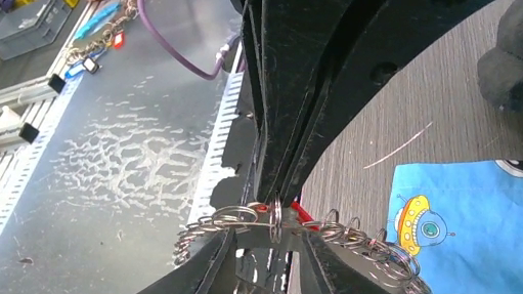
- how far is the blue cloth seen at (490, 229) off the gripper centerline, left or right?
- right by 17.3 centimeters
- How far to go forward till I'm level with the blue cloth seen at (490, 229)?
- 9.6 centimeters
